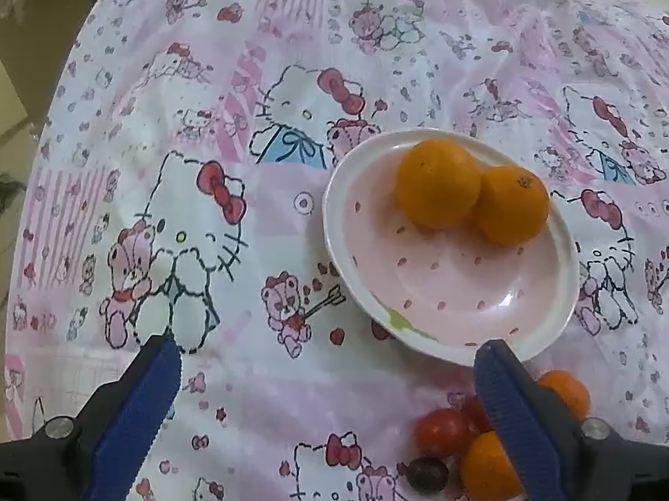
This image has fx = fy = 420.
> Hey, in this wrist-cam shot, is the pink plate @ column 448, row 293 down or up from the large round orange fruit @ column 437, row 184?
down
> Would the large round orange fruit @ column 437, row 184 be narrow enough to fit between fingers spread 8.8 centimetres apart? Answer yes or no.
Yes.
